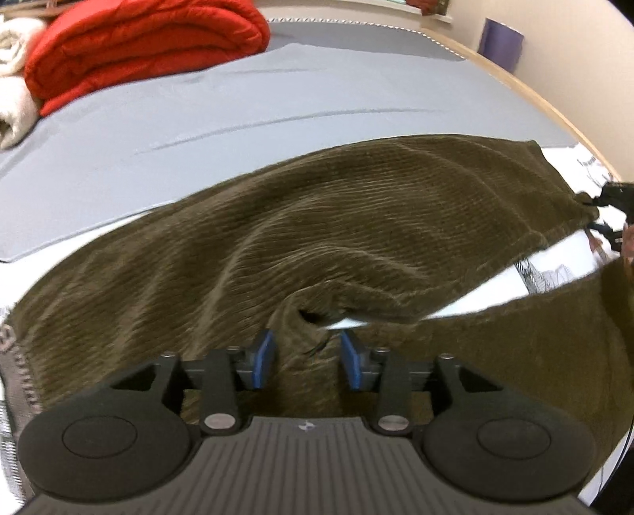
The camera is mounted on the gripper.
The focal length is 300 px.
* **camera depth of the spot at (x=542, y=244):** 30.6 centimeters
* **the spot at (x=86, y=258) z distance from camera:** 23.4 centimeters
* **viewer distance to the spot at (x=165, y=291):** 21.9 centimeters
* **Distance (the spot at (x=165, y=291), the spot at (x=344, y=315)):** 14.5 centimeters
* **estimated 3D distance, the spot at (x=236, y=125) to the spot at (x=542, y=244):** 46.0 centimeters
* **the spot at (x=271, y=61) observed depth:** 52.4 centimeters
* **the spot at (x=271, y=61)–the spot at (x=86, y=258) distance:** 53.7 centimeters
